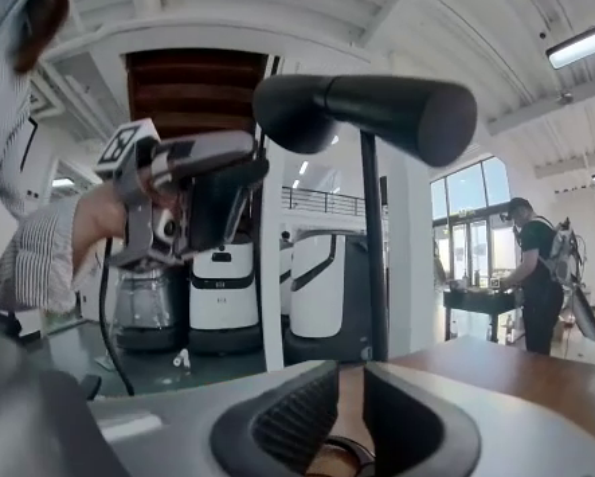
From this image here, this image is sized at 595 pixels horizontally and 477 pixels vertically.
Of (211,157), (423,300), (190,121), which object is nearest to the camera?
(211,157)

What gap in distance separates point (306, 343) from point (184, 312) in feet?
4.360

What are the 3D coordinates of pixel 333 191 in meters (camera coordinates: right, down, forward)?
(1.300, -1.769, 7.444)

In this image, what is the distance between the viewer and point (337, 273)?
4.855 feet

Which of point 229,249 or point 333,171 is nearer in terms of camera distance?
point 229,249

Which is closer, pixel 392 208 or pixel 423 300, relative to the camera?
pixel 423 300

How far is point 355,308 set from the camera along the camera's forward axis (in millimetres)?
1438

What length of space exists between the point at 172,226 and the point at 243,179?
0.287 feet

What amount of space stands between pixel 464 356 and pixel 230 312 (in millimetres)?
1696

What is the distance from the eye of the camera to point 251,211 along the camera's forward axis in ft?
9.656

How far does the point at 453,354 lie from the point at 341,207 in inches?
285.36

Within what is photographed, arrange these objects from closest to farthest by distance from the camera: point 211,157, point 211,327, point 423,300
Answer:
1. point 211,157
2. point 423,300
3. point 211,327

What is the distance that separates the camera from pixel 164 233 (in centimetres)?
20.0

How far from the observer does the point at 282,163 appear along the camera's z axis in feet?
4.106

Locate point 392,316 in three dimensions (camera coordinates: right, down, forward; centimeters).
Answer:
(63.0, 52.8, 119.4)

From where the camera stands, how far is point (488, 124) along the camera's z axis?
5.586 feet

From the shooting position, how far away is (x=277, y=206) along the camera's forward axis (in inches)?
47.52

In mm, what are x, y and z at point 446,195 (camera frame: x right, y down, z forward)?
(5624, -1849, 6432)

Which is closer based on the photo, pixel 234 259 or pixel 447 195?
pixel 234 259

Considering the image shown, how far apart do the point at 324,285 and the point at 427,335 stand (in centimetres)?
81.0

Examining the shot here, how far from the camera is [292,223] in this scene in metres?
6.540

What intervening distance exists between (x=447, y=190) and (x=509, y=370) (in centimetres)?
833.4

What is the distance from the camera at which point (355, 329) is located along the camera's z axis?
4.609ft
